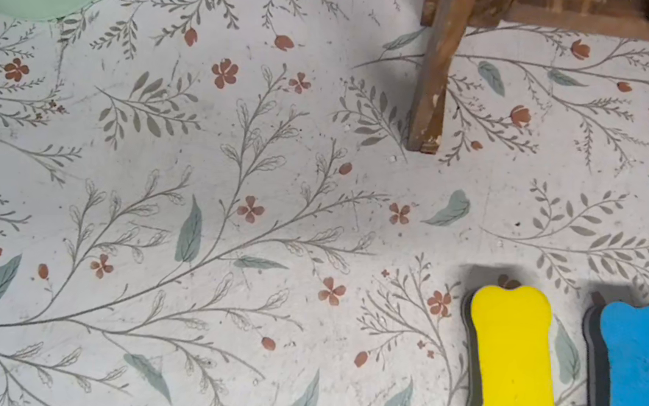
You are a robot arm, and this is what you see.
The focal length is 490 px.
sensor-to-point at x=605, y=136 distance (cm)	27.8
the point at x=261, y=304 camera range (cm)	26.8
the point at x=83, y=2 distance to camera (cm)	30.1
the point at x=294, y=68 camera depth (cm)	29.3
range to the point at x=493, y=400 (cm)	23.5
depth of the point at x=647, y=346 (cm)	23.8
sensor-to-point at x=525, y=183 distance (cm)	27.5
the point at x=294, y=68–the point at x=493, y=400 distance (cm)	19.7
